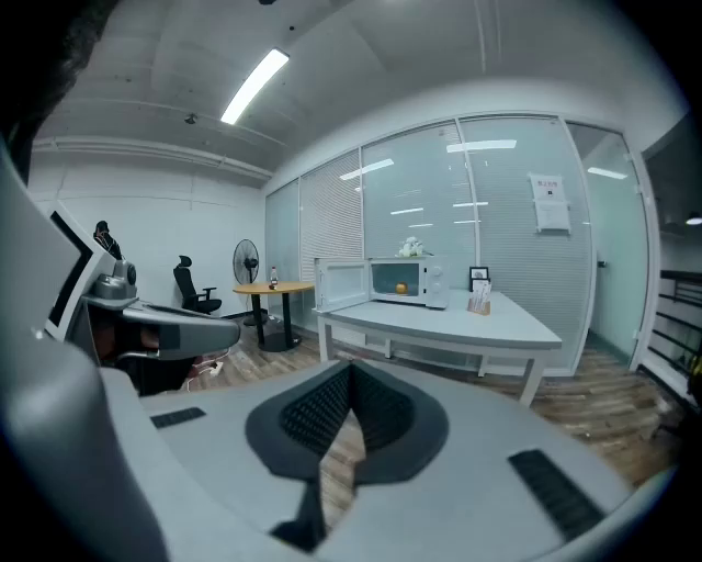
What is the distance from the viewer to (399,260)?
0.844 metres

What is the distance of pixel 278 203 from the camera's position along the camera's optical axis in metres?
2.651

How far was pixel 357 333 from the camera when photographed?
6.174 feet

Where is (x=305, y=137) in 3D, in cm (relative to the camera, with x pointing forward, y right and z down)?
(215.3, -73.0, -229.1)

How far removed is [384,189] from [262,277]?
268.9 cm

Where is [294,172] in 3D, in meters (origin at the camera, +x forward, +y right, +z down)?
(2.341, -0.908, -1.724)

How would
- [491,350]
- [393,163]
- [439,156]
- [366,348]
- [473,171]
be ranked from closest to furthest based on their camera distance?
[491,350]
[473,171]
[439,156]
[393,163]
[366,348]

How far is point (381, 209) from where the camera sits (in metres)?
1.594

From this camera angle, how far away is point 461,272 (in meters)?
1.236

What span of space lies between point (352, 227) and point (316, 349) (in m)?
1.459

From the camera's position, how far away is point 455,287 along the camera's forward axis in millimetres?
1271

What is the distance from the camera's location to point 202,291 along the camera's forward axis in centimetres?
225.8

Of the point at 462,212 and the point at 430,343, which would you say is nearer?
the point at 430,343

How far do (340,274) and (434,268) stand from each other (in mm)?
440

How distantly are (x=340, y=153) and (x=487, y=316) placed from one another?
2.242 metres

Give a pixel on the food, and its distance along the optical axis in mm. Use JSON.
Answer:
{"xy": [402, 290], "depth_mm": 883}

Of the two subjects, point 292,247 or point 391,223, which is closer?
point 391,223

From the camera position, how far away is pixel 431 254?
53.53 inches
